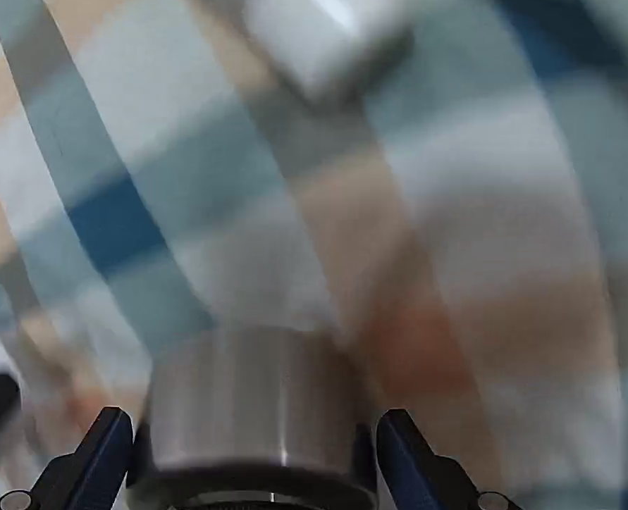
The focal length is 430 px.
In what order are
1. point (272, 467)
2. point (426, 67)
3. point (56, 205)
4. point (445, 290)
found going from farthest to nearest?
point (56, 205), point (445, 290), point (426, 67), point (272, 467)

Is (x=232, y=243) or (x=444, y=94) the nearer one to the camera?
(x=444, y=94)

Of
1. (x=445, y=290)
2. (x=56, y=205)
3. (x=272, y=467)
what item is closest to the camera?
(x=272, y=467)

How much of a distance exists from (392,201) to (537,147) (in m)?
0.047

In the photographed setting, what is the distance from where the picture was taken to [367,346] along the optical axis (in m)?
0.144

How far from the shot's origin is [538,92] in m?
0.104

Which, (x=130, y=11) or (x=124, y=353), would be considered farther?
(x=124, y=353)

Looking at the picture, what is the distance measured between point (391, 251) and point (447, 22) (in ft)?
0.232

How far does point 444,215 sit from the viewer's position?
0.122 m

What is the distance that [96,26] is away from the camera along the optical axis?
12.7cm

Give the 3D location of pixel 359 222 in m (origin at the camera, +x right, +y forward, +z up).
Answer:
(0.014, 0.132, 0.010)

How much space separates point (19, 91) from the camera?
14.5 cm

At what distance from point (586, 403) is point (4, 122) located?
262mm

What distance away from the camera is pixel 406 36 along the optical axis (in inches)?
4.27

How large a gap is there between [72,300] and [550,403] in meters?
0.199

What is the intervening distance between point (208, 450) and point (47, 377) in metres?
0.160

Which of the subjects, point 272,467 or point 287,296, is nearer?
point 272,467

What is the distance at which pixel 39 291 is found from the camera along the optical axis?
174mm

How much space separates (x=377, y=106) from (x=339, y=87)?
12 millimetres

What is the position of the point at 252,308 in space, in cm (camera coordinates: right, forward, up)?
(-2.1, 15.0, -1.9)

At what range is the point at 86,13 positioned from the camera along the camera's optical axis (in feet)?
0.414

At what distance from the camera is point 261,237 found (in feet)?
0.463

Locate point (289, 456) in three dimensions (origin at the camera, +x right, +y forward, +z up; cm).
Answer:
(-0.4, 8.6, -4.3)
